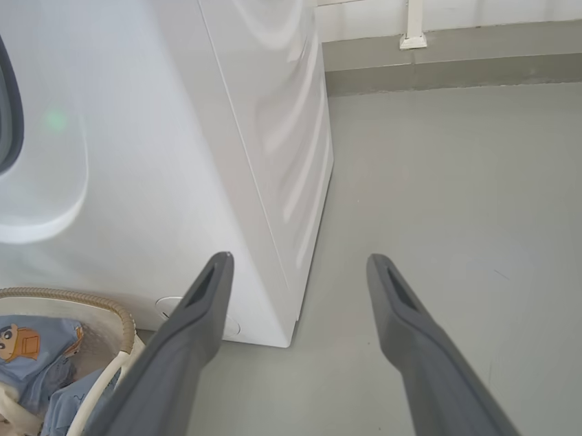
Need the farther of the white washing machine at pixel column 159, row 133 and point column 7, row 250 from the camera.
That's point column 7, row 250.
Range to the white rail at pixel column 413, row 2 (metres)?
Maybe 0.832m.
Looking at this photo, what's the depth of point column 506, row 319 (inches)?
The camera is 16.3in from point column 506, row 319.
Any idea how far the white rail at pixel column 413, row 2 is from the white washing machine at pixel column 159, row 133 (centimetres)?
They're about 88.0cm apart.
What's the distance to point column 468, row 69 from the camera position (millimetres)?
Point column 468, row 69 sits about 813mm away.
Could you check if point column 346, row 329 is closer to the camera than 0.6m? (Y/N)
Y.
